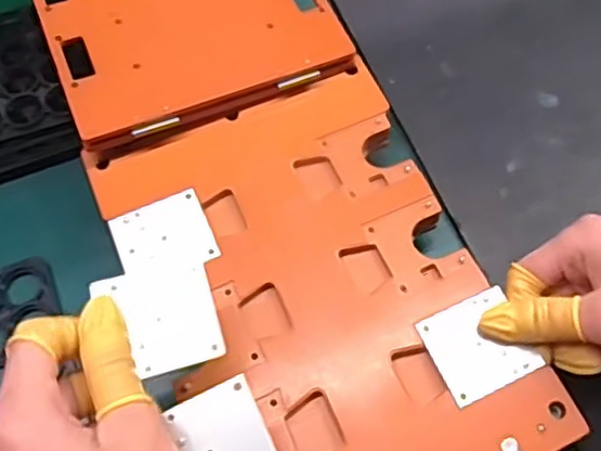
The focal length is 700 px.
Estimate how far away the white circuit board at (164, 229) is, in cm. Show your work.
Edge pixels: (118, 256), (208, 221)
Actual size ≈ 5.0 cm
Size in pixels = √((208 - 118)² + (256 - 221)²) = 97 px
Depth = focal length · actual size / size in pixels = 700 · 5.0 / 97 = 36.1 cm
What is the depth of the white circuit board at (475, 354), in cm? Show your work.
Edge pixels: (455, 402), (543, 356)
Actual size ≈ 4.8 cm
Size in pixels = √((543 - 455)² + (402 - 356)²) = 99 px
Depth = focal length · actual size / size in pixels = 700 · 4.8 / 99 = 33.9 cm
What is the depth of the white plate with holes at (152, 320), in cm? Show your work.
Edge pixels: (90, 298), (201, 265)
Actual size ≈ 5.0 cm
Size in pixels = √((201 - 90)² + (298 - 265)²) = 116 px
Depth = focal length · actual size / size in pixels = 700 · 5.0 / 116 = 30.2 cm
